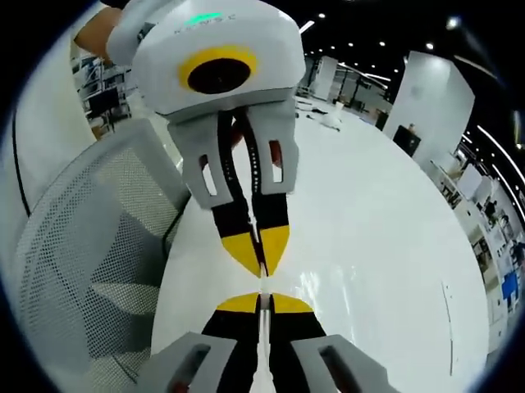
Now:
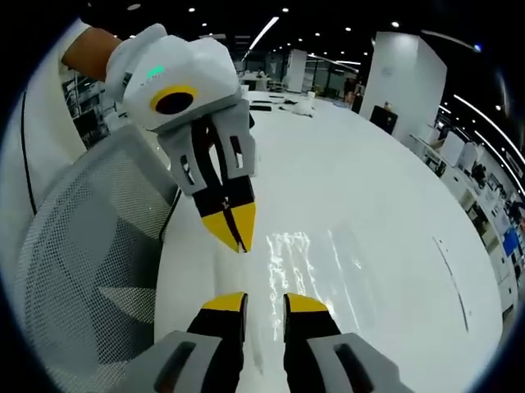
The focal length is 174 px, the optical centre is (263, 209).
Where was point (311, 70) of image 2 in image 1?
[339, 79]
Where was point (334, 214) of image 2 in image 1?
[351, 251]
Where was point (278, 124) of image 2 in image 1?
[304, 134]
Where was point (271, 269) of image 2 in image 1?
hidden
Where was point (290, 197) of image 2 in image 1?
[310, 225]
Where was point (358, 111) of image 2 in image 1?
[381, 128]
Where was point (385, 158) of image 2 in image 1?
[406, 187]
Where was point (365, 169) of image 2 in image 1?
[387, 198]
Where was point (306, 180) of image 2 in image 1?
[328, 206]
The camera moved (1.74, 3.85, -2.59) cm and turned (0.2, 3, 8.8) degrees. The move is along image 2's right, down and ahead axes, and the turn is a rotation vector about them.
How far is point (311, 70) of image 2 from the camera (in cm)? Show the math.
In image 1: (339, 79)
Lens distortion: too large to triangulate
Depth by eye ~ 402.0 cm
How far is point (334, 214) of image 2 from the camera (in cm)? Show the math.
In image 1: (351, 251)
Lens distortion: too large to triangulate
Depth by eye ~ 29.3 cm
